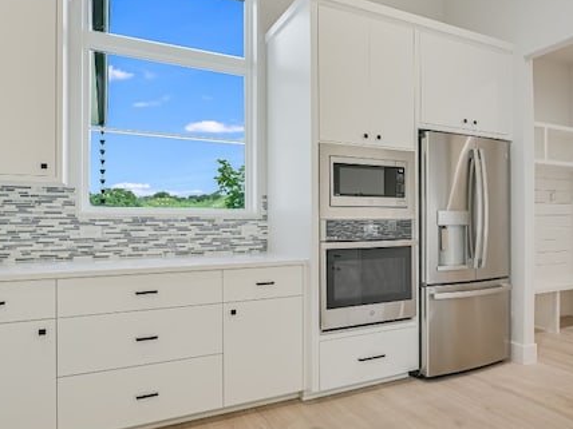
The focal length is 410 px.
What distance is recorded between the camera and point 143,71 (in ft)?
9.20

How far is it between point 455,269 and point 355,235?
2.72ft

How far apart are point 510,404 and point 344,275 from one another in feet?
3.97

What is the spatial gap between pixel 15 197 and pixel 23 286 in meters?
0.75

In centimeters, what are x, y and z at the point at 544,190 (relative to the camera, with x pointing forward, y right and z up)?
(448, 281, 26)

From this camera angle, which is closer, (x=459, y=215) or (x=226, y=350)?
(x=226, y=350)

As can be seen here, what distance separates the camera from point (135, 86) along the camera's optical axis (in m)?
2.78

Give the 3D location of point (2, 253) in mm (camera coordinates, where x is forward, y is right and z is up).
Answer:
(2310, -1586, -216)

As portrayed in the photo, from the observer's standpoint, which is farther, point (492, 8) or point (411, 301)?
point (492, 8)

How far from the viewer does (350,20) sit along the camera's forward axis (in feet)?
8.32

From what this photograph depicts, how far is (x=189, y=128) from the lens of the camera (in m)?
2.92

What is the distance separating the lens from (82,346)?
1952mm

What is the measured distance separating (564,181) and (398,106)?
10.2 feet

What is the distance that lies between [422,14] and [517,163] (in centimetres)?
163

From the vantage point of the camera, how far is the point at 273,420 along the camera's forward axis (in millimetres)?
2254

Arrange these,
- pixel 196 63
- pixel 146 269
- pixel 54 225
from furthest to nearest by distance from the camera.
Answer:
pixel 196 63 > pixel 54 225 > pixel 146 269

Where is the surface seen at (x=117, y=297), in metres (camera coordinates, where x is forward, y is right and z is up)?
(2.02, -0.82, -0.40)

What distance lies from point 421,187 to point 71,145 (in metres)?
2.23

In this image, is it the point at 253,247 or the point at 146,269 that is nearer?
the point at 146,269

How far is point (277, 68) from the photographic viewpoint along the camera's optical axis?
283 centimetres

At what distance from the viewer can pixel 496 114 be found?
3.09m

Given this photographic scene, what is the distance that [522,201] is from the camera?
3077mm

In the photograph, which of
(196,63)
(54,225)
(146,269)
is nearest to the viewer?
(146,269)
